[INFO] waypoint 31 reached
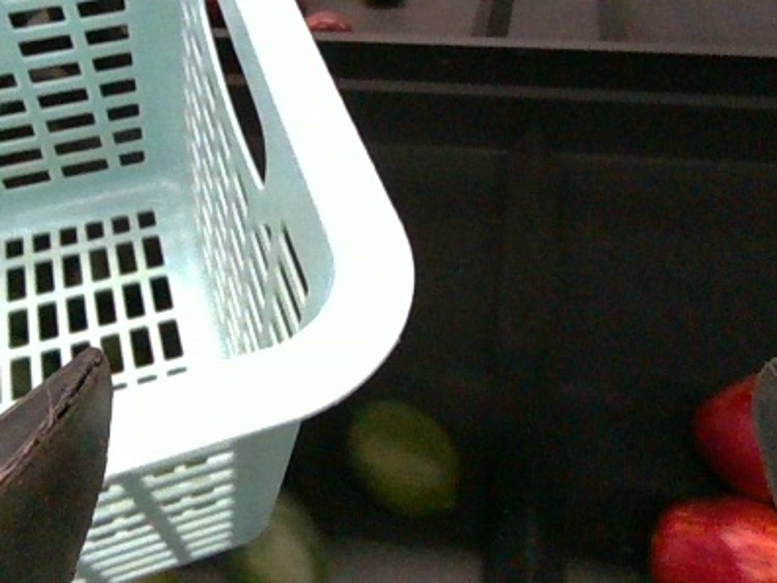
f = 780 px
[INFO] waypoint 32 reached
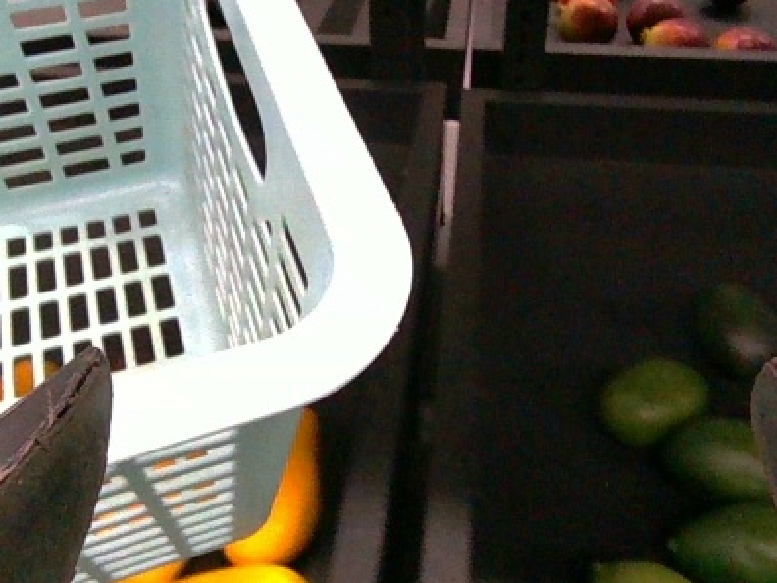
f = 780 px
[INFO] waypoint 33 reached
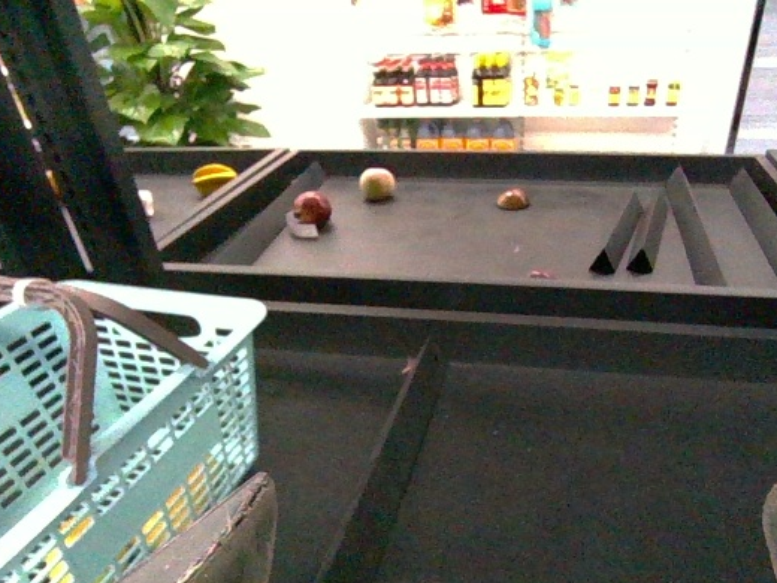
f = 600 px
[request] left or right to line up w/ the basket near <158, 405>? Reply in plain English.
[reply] Horizontally, the basket near <158, 405> is offset from the gripper to the left.
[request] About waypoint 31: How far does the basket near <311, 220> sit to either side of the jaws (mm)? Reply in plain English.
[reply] Lining my fingers up with the basket near <311, 220> takes a sideways move of 22 millimetres to the left.
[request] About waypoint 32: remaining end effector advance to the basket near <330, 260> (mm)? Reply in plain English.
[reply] Along the gripper's pointing direction, the basket near <330, 260> lies ahead of the fingertips by 72 millimetres.
